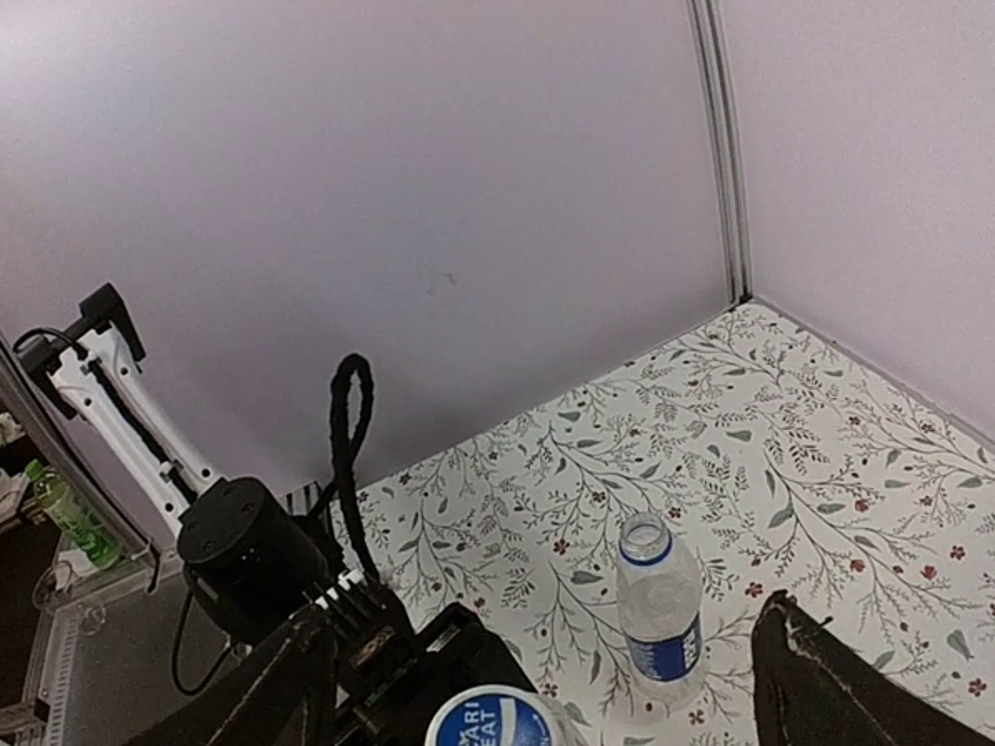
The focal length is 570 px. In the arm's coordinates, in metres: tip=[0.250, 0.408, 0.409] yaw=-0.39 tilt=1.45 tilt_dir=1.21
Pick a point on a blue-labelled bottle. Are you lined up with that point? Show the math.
Blue-labelled bottle: at (659, 615)
Spot straight below the gripper: below the picture
Gap right in the picture ≈ 0.016 m
Gap up in the picture ≈ 0.127 m
Picture right, in the arm's axes = (cos(yaw), sin(yaw)) = (cos(-0.39), sin(-0.39)) = (0.925, -0.380)
Picture up, in the arm's axes = (-sin(yaw), cos(yaw)) = (0.380, 0.925)
Move = gap right × picture right + gap up × picture up = 0.016 × (0.925, -0.380) + 0.127 × (0.380, 0.925) = (0.063, 0.111) m
New position = tip + move = (0.250, 0.408) + (0.063, 0.111) = (0.313, 0.519) m
Distance to move = √(0.063² + 0.111²) = 0.128 m
Lined up (within 0.02 m)? 0.128 ≥ 0.02, so no
